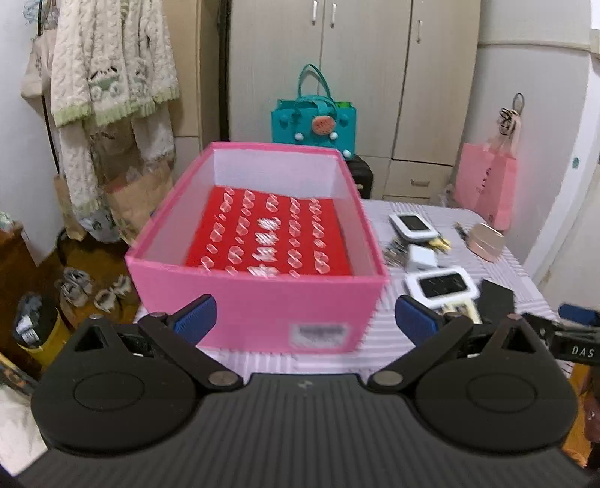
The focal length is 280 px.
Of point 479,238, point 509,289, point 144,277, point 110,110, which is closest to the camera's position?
point 144,277

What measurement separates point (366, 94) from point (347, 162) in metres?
0.317

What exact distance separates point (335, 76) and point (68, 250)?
1.709 meters

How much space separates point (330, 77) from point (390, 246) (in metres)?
0.864

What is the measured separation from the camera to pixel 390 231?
460mm

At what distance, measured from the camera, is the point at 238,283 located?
0.185 m

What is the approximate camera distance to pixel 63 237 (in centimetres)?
114.8

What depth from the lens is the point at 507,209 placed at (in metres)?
0.791

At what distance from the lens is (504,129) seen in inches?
30.97

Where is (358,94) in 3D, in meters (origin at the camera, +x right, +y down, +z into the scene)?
(0.229, -0.566, 1.037)

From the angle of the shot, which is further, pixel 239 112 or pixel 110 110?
pixel 239 112

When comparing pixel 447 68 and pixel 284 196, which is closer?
pixel 284 196

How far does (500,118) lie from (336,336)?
1051mm

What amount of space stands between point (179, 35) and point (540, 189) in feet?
5.001

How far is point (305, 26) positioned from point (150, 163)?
34.60 inches

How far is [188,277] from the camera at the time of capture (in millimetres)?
183

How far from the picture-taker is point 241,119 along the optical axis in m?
1.078

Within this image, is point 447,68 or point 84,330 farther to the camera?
point 447,68

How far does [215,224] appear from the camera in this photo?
0.386 meters

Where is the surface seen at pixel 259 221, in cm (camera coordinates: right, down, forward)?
(-6.3, -1.5, 40.4)

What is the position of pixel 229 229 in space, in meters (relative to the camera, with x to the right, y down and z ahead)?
(-0.103, -0.003, 0.384)

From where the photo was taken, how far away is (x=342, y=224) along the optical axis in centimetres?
37.8

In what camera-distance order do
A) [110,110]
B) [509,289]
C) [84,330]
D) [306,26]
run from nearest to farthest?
[84,330], [509,289], [110,110], [306,26]
